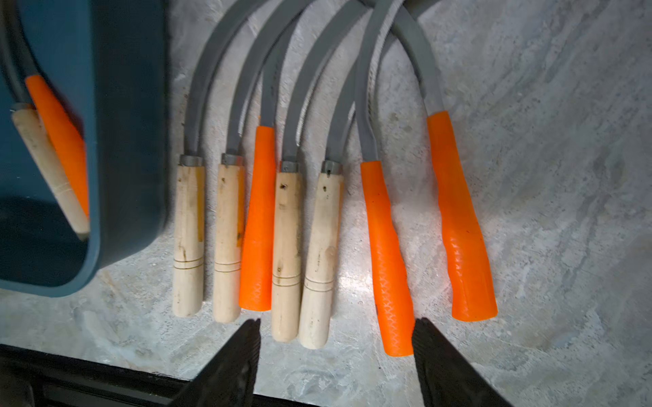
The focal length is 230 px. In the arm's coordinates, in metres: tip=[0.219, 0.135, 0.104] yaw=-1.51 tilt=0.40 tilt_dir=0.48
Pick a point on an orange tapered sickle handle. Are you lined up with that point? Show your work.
Orange tapered sickle handle: at (66, 139)
Spot straight below the gripper: (353, 253)
Offset right in the picture ≈ -0.263 m
Offset up in the picture ≈ 0.089 m
Picture right, in the arm's axes = (cos(yaw), sin(yaw)) = (cos(-1.51), sin(-1.51)) = (0.061, -0.998)
Picture up, in the arm's axes = (-sin(yaw), cos(yaw)) = (0.998, 0.061)
Move = offset right · picture right + offset up · picture up = -0.263 · (0.061, -0.998) + 0.089 · (0.998, 0.061) = (0.073, 0.268) m
Goal = tip + move = (0.219, 0.135) + (0.073, 0.268) = (0.292, 0.403) m
Length of the move = √(0.073² + 0.268²) = 0.278 m
Lined up (within 0.02 m)? 0.278 ≥ 0.02, so no
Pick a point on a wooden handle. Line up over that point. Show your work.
Wooden handle: at (324, 233)
Spot straight below the gripper: (353, 253)
Offset right in the picture ≈ -0.020 m
Offset up in the picture ≈ 0.020 m
Picture right, in the arm's axes = (cos(yaw), sin(yaw)) = (cos(-1.51), sin(-1.51)) = (0.061, -0.998)
Picture up, in the arm's axes = (-sin(yaw), cos(yaw)) = (0.998, 0.061)
Move = offset right · picture right + offset up · picture up = -0.020 · (0.061, -0.998) + 0.020 · (0.998, 0.061) = (0.019, 0.021) m
Goal = tip + move = (0.219, 0.135) + (0.019, 0.021) = (0.238, 0.156) m
Length of the move = √(0.019² + 0.021²) = 0.028 m
Lined up already (within 0.02 m)? 0.028 ≥ 0.02, so no
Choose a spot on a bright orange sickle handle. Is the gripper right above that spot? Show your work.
Bright orange sickle handle: at (259, 229)
Spot straight below the gripper: (353, 253)
Offset right in the picture ≈ -0.076 m
Offset up in the picture ≈ 0.019 m
Picture right, in the arm's axes = (cos(yaw), sin(yaw)) = (cos(-1.51), sin(-1.51)) = (0.061, -0.998)
Picture up, in the arm's axes = (-sin(yaw), cos(yaw)) = (0.998, 0.061)
Move = offset right · picture right + offset up · picture up = -0.076 · (0.061, -0.998) + 0.019 · (0.998, 0.061) = (0.014, 0.077) m
Goal = tip + move = (0.219, 0.135) + (0.014, 0.077) = (0.233, 0.212) m
Length of the move = √(0.014² + 0.077²) = 0.078 m
Lined up (within 0.02 m)? 0.078 ≥ 0.02, so no
